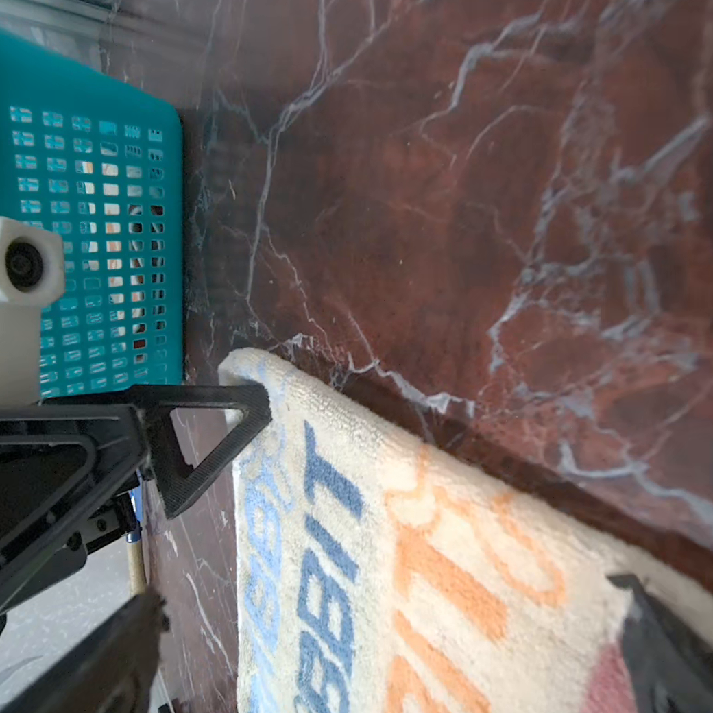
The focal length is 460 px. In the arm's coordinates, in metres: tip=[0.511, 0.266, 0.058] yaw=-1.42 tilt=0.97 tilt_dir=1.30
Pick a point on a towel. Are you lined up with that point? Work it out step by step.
Towel: pixel (432, 609)
Going straight down, the gripper lands at: (501, 550)
Offset right in the picture ≈ -0.024 m
Offset up in the picture ≈ -0.028 m
Picture right, in the arm's axes = (cos(yaw), sin(yaw)) = (cos(-1.42), sin(-1.42)) = (0.150, -0.989)
Picture up, in the arm's axes = (-sin(yaw), cos(yaw)) = (0.989, 0.150)
Move = offset right · picture right + offset up · picture up = -0.024 · (0.150, -0.989) + (-0.028) · (0.989, 0.150) = (-0.031, 0.020) m
Target = tip + move = (0.511, 0.266) + (-0.031, 0.020) = (0.480, 0.286) m
Length of the move = √((-0.031)² + 0.020²) = 0.037 m
Lined up (within 0.02 m)? 0.037 ≥ 0.02, so no
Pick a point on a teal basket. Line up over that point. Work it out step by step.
Teal basket: pixel (80, 143)
Going straight down, the gripper lands at: (501, 550)
Offset right in the picture ≈ -0.253 m
Offset up in the picture ≈ 0.140 m
Picture right, in the arm's axes = (cos(yaw), sin(yaw)) = (cos(-1.42), sin(-1.42)) = (0.150, -0.989)
Picture up, in the arm's axes = (-sin(yaw), cos(yaw)) = (0.989, 0.150)
Move = offset right · picture right + offset up · picture up = -0.253 · (0.150, -0.989) + 0.140 · (0.989, 0.150) = (0.101, 0.271) m
Target = tip + move = (0.511, 0.266) + (0.101, 0.271) = (0.612, 0.537) m
Length of the move = √(0.101² + 0.271²) = 0.289 m
Lined up before moving (within 0.02 m)? 0.289 ≥ 0.02, so no
